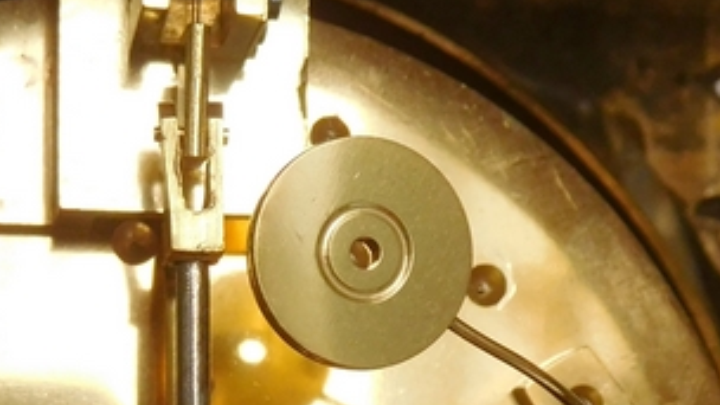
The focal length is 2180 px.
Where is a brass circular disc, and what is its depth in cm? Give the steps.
Position in the image: (361, 252)
Endpoints: (358, 138), (361, 368)
Size in the image = √((361 − 358)² + (368 − 138)²) = 230 px
Real size ≈ 1.6 cm
Depth = focal length × real size ÷ size in the image = 2180 × 1.6 ÷ 230 = 15.2 cm
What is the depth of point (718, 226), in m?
0.18
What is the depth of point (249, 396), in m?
0.17
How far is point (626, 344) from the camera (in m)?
0.17
